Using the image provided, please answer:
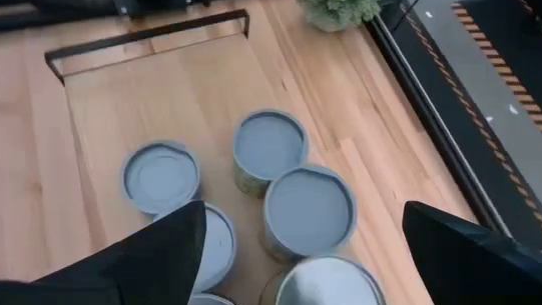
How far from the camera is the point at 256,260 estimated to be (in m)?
0.279

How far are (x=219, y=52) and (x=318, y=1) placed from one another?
22.9 centimetres

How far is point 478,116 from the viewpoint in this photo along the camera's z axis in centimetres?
164.4

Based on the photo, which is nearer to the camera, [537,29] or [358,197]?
[358,197]

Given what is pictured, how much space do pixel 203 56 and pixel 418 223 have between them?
31.8cm

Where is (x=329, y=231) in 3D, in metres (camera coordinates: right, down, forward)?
(0.040, 0.054, 0.220)

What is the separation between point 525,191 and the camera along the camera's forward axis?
1.502m

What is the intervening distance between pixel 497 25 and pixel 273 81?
2.098 m

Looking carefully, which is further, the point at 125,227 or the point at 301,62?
the point at 301,62

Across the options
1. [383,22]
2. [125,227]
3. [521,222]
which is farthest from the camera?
[521,222]

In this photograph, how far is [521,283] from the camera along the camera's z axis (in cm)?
6.1

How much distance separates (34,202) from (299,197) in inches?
14.69

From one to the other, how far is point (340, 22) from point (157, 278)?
53.4 centimetres

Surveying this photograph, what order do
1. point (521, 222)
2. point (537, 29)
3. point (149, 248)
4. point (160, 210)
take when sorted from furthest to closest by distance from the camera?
point (537, 29)
point (521, 222)
point (160, 210)
point (149, 248)

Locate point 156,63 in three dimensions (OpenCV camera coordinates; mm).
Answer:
(-122, -95, 350)

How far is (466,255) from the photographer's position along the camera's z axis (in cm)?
7.5

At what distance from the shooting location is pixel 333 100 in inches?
21.32

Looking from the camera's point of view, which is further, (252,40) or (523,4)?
(523,4)

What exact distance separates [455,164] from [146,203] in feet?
1.524

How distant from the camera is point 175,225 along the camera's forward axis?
0.275ft

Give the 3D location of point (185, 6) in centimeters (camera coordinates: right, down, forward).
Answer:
(-14.6, -25.2, 56.3)

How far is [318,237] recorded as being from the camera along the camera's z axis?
0.714 ft

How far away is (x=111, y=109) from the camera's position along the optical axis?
0.321 metres
